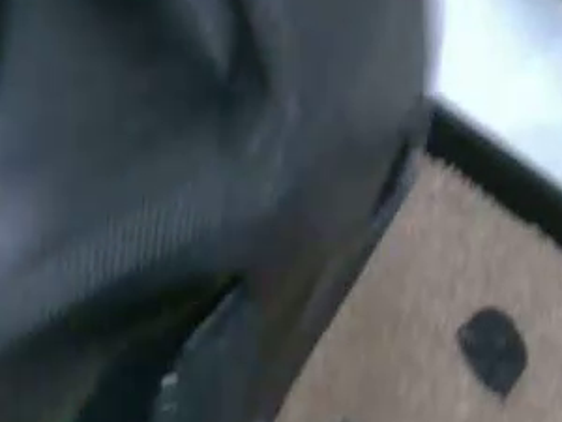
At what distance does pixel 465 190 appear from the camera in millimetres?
589

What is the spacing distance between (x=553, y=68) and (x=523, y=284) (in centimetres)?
15.9

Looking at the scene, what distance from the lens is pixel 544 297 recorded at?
0.550 metres

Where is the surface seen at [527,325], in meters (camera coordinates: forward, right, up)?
(0.536, 0.230, -0.079)

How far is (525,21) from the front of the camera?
471mm

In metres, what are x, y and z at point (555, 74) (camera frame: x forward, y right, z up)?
(0.481, 0.226, 0.086)

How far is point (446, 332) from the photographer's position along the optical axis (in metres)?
0.526

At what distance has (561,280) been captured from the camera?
0.559 meters

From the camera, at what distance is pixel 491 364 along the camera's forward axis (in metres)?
0.516

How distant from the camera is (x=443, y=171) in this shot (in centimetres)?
59.8

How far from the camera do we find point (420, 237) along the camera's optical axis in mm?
565

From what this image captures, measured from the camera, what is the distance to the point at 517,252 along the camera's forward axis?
568 mm

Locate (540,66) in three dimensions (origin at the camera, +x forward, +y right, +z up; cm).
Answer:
(48.4, 21.3, 9.0)
